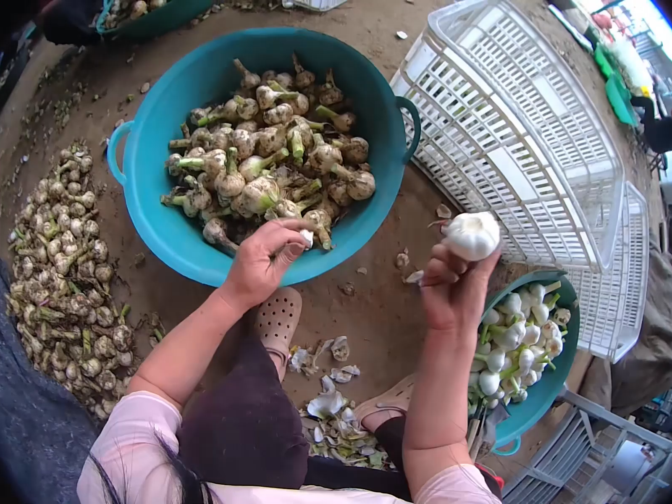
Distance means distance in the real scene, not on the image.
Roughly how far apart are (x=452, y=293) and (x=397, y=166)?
0.264 m

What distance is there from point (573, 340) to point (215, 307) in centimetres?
100.7

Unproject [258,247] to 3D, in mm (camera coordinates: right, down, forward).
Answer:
(-89, -5, 290)

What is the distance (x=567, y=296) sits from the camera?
528mm

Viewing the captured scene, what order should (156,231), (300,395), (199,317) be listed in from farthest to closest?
(300,395) → (156,231) → (199,317)

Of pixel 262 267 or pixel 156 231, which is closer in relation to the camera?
pixel 262 267

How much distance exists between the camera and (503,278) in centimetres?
68.3

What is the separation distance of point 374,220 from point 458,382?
287 millimetres

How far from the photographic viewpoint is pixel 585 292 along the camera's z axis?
0.587 meters

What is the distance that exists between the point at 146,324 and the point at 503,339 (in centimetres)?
93.2

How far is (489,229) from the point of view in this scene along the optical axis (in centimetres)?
22.4

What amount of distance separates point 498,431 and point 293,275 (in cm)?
91.5

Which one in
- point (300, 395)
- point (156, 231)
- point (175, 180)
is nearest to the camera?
point (156, 231)

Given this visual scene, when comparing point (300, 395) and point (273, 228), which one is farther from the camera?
point (300, 395)

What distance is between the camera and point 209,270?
1.406 feet

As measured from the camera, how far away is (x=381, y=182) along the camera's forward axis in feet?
1.508

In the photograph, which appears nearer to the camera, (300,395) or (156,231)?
(156,231)

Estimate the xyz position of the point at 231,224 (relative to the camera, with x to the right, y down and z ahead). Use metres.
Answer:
(-0.219, -0.058, 0.515)

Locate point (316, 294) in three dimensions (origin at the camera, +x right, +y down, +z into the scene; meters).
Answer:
(-0.046, 0.098, 0.599)

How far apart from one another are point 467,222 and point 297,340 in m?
0.491

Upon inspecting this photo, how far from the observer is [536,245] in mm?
491

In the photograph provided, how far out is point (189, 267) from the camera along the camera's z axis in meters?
0.403

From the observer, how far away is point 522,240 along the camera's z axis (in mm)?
529
